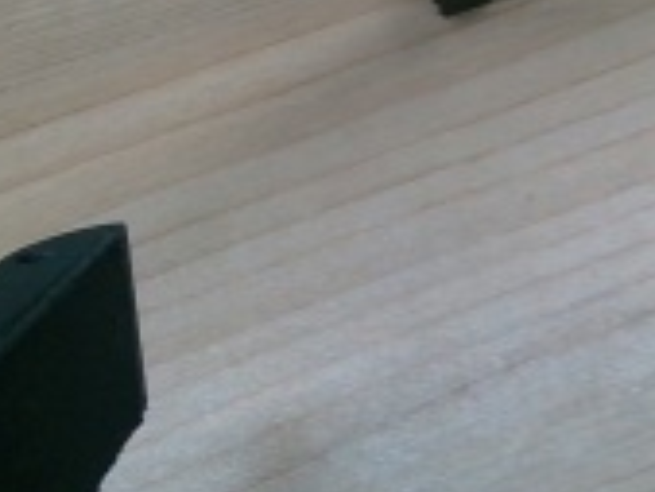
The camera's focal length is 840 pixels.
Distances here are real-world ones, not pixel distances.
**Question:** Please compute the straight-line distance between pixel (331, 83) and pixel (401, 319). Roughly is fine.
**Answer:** 4 centimetres

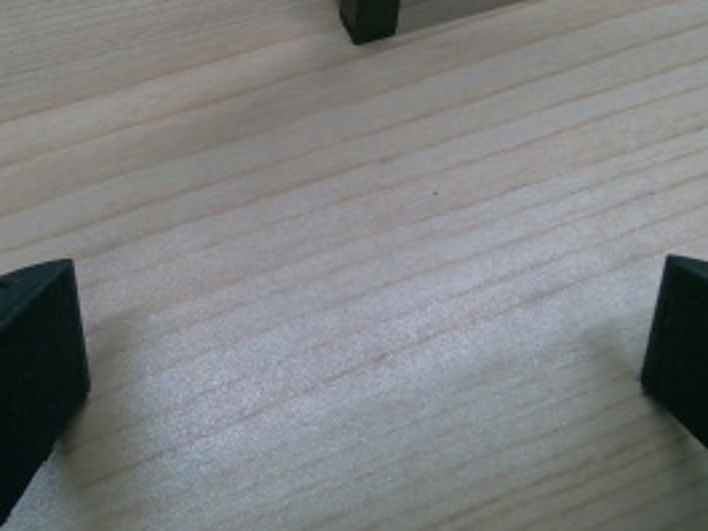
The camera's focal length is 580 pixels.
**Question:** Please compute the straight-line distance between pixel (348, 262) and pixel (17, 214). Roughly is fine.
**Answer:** 5 centimetres

